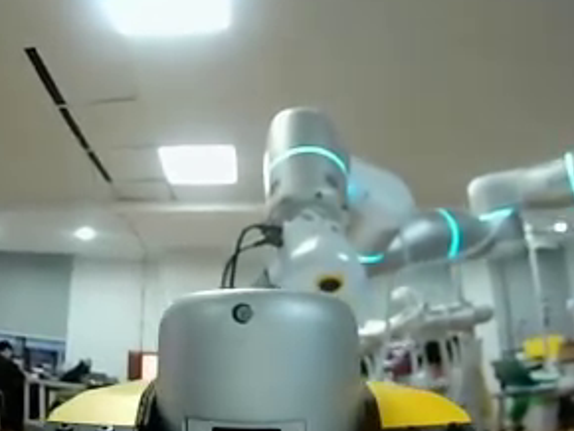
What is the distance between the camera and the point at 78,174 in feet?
11.117

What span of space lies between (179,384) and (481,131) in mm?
3449

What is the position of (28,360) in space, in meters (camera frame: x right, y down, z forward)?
(-3.231, 1.867, 4.341)

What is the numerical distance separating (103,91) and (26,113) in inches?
26.27

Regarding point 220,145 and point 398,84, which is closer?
point 398,84

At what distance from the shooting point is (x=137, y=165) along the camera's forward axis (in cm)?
333.2

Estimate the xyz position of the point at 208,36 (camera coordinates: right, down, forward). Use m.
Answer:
(-0.416, -0.970, 2.096)

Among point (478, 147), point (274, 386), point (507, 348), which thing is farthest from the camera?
point (507, 348)

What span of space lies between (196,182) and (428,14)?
2465 mm

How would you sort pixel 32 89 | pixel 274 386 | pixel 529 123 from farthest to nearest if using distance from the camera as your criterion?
pixel 529 123
pixel 32 89
pixel 274 386

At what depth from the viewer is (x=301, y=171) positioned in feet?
1.532

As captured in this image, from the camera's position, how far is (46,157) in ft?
10.068

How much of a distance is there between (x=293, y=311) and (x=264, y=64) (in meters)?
2.432

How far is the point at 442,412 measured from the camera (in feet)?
0.276

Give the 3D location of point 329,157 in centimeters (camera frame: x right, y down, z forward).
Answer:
(5.1, -6.9, 49.4)

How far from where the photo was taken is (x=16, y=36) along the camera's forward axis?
71.79 inches

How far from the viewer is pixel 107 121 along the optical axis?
272.9 centimetres

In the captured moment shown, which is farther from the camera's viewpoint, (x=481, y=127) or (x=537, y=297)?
(x=537, y=297)

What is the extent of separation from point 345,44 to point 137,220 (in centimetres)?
297.2

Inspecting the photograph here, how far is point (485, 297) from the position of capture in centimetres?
448.4

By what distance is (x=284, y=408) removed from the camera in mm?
78

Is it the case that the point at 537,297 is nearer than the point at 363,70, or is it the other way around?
the point at 363,70

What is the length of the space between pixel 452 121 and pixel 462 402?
201.5 centimetres
